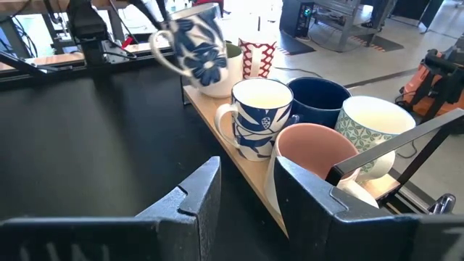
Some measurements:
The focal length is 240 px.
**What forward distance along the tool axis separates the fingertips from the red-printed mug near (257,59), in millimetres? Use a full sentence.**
Projected onto the approach axis, the distance from the fingertips to the red-printed mug near (257,59) comes to 384 mm.

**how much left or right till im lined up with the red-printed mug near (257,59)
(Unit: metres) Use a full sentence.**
The lateral shift required before the jaws line up with the red-printed mug near (257,59) is 0.04 m right.

